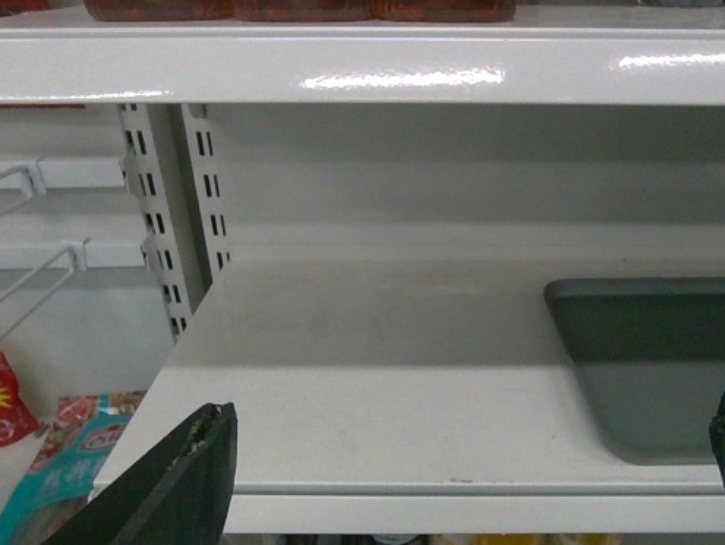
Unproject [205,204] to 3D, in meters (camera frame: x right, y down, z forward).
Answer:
(-0.174, -0.076, 0.684)

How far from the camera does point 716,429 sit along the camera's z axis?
0.095m

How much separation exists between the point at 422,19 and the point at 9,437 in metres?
0.769

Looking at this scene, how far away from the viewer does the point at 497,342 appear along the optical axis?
545mm

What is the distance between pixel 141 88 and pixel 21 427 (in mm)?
682

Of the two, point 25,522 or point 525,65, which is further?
point 25,522

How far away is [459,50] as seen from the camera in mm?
251

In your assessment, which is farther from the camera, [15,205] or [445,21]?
[15,205]

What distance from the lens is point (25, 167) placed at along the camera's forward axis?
643 millimetres

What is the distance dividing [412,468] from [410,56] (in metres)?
0.284

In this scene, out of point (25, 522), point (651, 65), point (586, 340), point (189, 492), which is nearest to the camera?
point (189, 492)

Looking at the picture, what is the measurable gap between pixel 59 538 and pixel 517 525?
378 millimetres

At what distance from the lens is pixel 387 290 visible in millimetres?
640

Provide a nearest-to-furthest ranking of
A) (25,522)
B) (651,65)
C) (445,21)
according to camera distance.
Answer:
(651,65), (445,21), (25,522)

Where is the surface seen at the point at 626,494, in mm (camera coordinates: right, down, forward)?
(180, 152, 385)

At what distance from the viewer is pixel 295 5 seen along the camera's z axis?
0.290 metres

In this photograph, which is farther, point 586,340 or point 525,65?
point 586,340

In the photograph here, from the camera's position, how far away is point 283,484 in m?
0.416

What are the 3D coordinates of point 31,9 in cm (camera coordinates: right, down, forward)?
(-27.4, -22.0, 52.5)

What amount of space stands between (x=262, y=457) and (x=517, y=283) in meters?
0.337

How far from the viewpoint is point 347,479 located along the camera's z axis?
1.356 feet

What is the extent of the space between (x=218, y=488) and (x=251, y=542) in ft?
1.666

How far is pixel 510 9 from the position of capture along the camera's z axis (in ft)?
0.961
